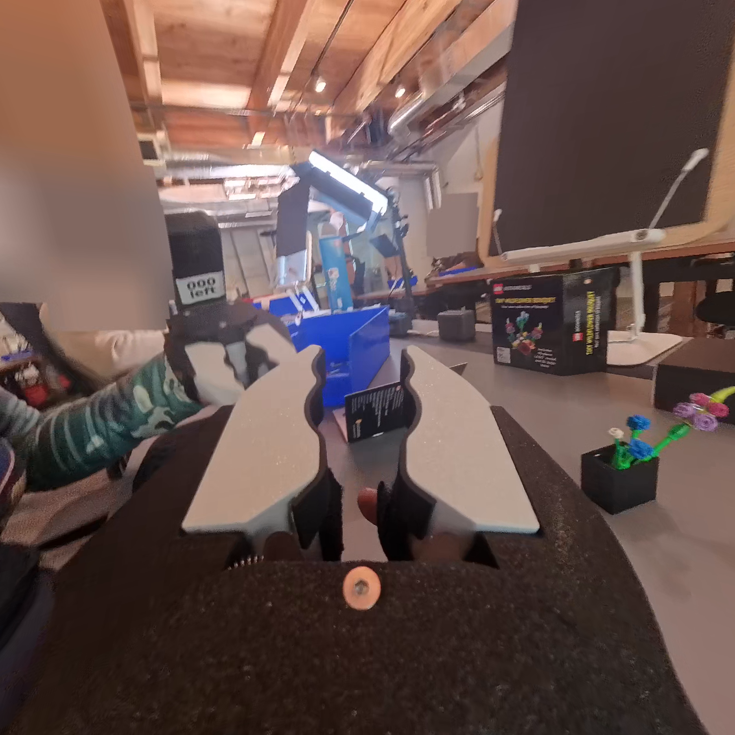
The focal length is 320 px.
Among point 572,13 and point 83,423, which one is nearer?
point 83,423

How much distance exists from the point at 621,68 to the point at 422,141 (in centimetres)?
552.0

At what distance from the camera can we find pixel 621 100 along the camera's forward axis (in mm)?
410

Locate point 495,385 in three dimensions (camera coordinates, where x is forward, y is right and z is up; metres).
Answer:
(0.436, 0.176, -0.025)

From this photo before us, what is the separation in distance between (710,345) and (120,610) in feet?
1.535

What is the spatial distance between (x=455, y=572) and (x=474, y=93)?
17.000ft

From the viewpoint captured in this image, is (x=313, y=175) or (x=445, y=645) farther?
(x=313, y=175)

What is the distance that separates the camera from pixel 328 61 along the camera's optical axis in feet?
12.802

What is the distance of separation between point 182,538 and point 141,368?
354mm

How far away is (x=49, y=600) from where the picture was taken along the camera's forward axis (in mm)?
231

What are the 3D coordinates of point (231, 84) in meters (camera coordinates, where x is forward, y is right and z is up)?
(3.960, -1.690, 3.508)

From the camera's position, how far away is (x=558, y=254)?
1.556 feet

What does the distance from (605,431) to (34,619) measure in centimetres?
46.6

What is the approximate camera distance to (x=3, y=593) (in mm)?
216

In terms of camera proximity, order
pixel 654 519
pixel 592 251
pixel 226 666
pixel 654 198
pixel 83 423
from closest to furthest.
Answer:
pixel 226 666, pixel 654 519, pixel 83 423, pixel 654 198, pixel 592 251

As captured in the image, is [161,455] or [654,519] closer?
[654,519]

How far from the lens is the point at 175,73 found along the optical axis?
359.2 centimetres

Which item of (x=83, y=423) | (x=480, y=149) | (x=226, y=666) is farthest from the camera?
(x=480, y=149)

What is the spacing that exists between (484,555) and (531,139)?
65.0cm

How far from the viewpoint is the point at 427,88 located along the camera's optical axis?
140.45 inches

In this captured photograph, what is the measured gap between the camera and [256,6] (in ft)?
9.767

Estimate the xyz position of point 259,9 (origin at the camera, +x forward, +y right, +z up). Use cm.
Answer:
(301.0, -101.9, 337.0)

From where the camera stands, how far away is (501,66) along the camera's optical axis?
395.4 centimetres
